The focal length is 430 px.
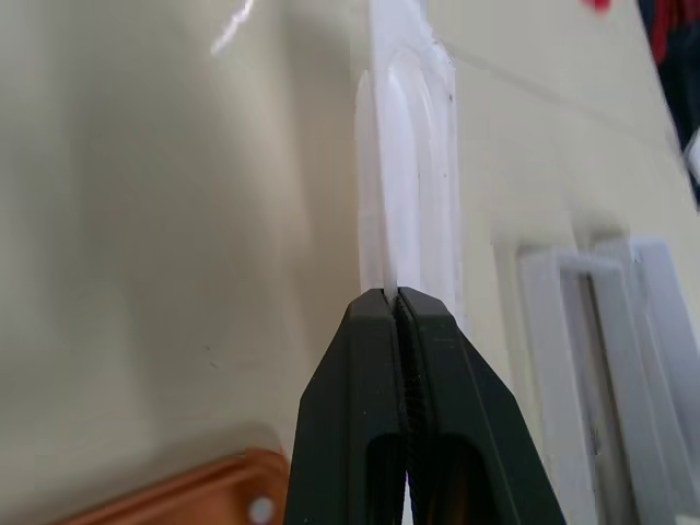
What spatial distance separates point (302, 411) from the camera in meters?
0.06

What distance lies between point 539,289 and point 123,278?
21.0cm

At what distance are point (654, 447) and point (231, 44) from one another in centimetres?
31.2

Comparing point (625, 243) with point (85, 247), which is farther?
point (625, 243)

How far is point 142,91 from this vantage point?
125mm

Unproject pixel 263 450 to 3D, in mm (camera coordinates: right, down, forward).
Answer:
(-24, 51, 117)

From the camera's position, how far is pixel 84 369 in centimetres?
10.0

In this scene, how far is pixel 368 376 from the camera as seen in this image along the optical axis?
65mm

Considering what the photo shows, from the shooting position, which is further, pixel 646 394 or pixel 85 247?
pixel 646 394

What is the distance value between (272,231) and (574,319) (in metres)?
0.20

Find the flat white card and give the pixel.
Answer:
(410, 174)

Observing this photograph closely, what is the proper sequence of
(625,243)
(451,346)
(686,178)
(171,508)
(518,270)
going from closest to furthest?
(451,346)
(171,508)
(518,270)
(625,243)
(686,178)

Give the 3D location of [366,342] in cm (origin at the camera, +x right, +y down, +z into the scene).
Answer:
(0.3, 1.3, 7.1)

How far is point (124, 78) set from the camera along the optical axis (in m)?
0.12

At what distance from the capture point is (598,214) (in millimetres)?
335

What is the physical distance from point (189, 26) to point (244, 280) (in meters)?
0.09

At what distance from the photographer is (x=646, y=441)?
258 mm

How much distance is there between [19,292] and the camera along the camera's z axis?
9.6cm
